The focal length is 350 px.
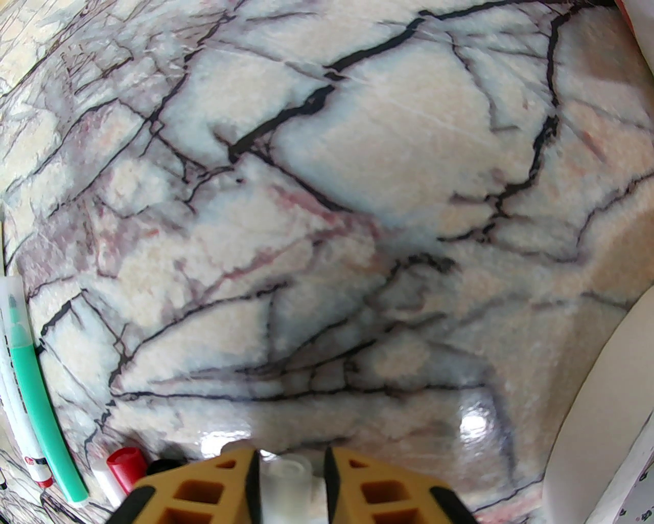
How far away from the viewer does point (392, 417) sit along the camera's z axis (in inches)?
3.47

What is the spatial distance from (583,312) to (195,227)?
0.398 ft

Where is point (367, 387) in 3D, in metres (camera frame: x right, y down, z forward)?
(0.020, 0.034, 0.090)

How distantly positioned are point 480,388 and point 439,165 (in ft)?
0.204

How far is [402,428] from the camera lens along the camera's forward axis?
0.287 ft

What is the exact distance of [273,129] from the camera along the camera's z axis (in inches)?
3.67

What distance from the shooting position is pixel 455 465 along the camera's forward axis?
8.3cm

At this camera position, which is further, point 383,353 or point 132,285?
point 132,285

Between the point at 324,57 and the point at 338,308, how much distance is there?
0.073 metres

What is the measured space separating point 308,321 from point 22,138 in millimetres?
181

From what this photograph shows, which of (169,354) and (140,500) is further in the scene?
(169,354)

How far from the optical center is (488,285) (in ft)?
0.262

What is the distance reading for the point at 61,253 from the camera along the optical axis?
4.75 inches

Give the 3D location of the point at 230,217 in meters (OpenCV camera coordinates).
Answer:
(-0.019, -0.014, 0.098)

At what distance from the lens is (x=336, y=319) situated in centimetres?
9.1

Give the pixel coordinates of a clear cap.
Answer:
(285, 476)

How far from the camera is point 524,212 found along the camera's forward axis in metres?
0.076

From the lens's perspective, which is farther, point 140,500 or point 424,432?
point 424,432
